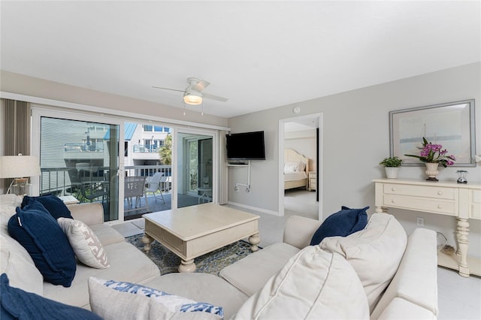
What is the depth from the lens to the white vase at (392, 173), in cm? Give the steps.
Opposite edges: (384, 168), (399, 168)
True span parallel to the image plane ≈ 20.6 cm
Span in pixels = 399 - 384 = 15 px
Focal length ≈ 200 px
Distance = focal length × true span / span in pixels = 200 × 20.6 / 15 = 274.7 cm
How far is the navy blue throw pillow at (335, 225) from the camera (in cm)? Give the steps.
Opposite edges: (309, 244), (369, 206)
True span parallel to the image plane ≈ 47.2 cm
Span in pixels = √((369 - 309)² + (244 - 206)²) = 71 px
Distance = focal length × true span / span in pixels = 200 × 47.2 / 71 = 133.0 cm
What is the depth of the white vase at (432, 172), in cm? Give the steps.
Opposite edges: (431, 162), (431, 181)
True span parallel to the image plane ≈ 22.4 cm
Span in pixels = 181 - 162 = 19 px
Distance = focal length × true span / span in pixels = 200 × 22.4 / 19 = 235.8 cm
